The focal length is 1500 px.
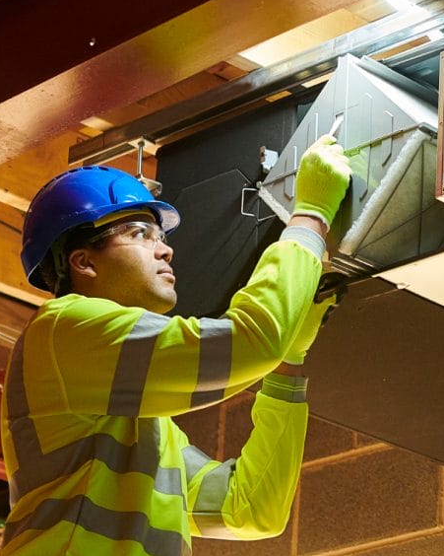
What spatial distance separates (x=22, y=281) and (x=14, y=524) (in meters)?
2.27

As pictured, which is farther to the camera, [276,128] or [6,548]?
[276,128]

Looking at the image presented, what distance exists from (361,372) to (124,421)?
698 mm

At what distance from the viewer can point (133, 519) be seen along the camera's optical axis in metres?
2.54

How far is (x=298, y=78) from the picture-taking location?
3040 mm

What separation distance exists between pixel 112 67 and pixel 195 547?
2.08 m

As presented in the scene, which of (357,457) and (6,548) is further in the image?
(357,457)

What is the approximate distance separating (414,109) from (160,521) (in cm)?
88

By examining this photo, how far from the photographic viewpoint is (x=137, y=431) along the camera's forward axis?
8.71 ft

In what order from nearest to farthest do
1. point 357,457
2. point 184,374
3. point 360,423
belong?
1. point 184,374
2. point 360,423
3. point 357,457

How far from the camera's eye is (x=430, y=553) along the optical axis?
394 centimetres

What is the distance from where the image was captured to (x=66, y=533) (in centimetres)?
250

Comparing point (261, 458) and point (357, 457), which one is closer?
point (261, 458)

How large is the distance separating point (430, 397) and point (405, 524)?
0.86m

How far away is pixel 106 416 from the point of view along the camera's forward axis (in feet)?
8.65

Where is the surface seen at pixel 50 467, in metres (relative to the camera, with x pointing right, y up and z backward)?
(-0.30, -0.33, -2.61)

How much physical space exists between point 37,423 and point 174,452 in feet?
0.86

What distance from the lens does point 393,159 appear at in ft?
8.84

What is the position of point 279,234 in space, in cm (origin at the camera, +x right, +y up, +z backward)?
(11, 9, -297)

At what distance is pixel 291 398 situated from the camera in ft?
9.44

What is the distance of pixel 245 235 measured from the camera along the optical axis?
10.00ft

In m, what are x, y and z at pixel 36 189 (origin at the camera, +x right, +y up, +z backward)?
(-0.55, 0.26, -4.46)

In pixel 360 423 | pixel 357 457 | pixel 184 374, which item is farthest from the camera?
pixel 357 457
